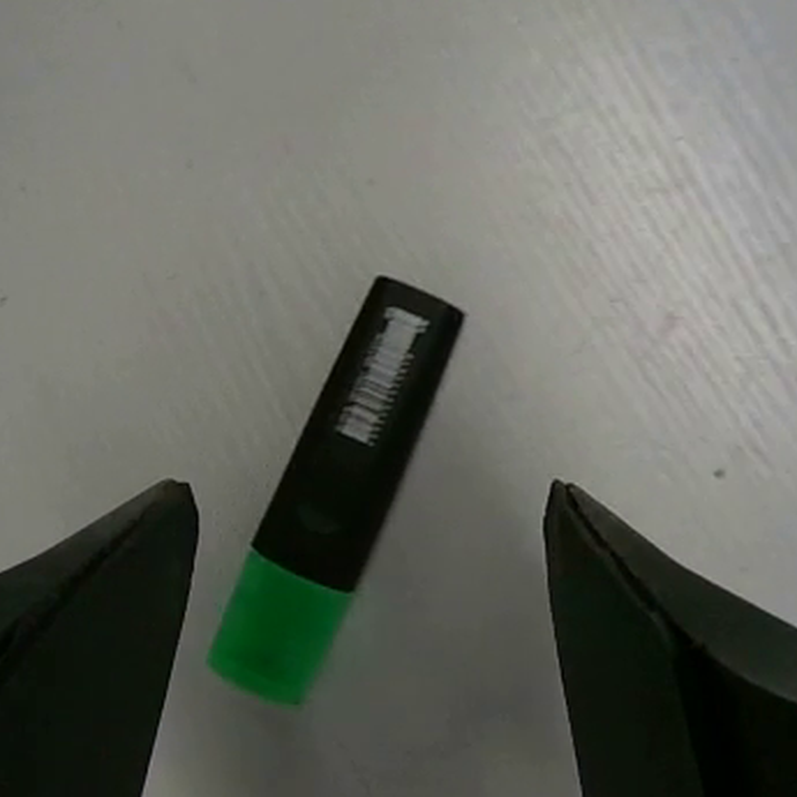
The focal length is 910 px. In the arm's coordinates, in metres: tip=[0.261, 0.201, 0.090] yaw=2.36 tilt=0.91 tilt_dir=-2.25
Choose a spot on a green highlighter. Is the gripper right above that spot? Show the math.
Green highlighter: at (347, 465)
Where the gripper would land: (425, 476)
Offset right in the image ≈ -0.017 m
Offset up in the image ≈ 0.003 m
Image right, in the arm's axes = (cos(yaw), sin(yaw)) = (cos(2.36), sin(2.36)) = (-0.710, 0.704)
Image up, in the arm's axes = (-sin(yaw), cos(yaw)) = (-0.704, -0.710)
Move = offset right * image right + offset up * image up = -0.017 * (-0.710, 0.704) + 0.003 * (-0.704, -0.710) = (0.010, -0.014) m
Goal = tip + move = (0.261, 0.201) + (0.010, -0.014) = (0.271, 0.187) m
Distance to move = sqrt(0.010^2 + (-0.014)^2) = 0.017 m
Lined up (within 0.02 m)? 0.017 < 0.02, so yes
